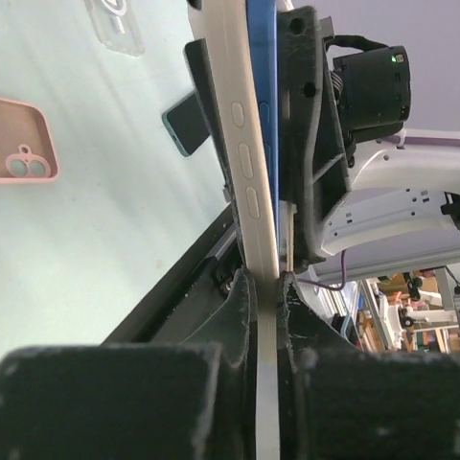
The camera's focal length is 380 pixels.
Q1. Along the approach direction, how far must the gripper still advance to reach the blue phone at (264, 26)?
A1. approximately 2.7 cm

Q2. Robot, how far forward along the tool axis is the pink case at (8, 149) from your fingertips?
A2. approximately 18.3 cm

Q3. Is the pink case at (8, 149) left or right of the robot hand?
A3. left

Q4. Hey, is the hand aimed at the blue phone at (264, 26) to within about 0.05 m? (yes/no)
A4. no

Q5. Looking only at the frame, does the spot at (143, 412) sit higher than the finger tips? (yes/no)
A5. no

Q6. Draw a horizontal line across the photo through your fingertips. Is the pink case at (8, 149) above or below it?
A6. above

